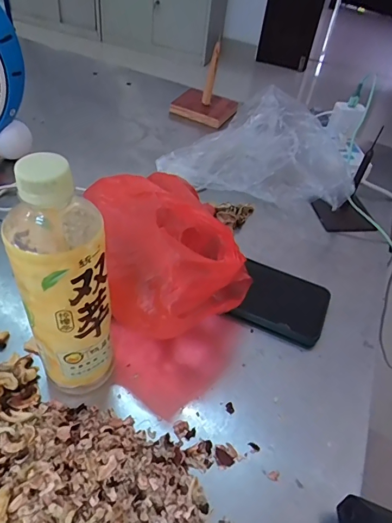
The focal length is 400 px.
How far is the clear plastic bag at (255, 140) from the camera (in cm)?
57.9
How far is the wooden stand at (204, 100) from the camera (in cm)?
72.4
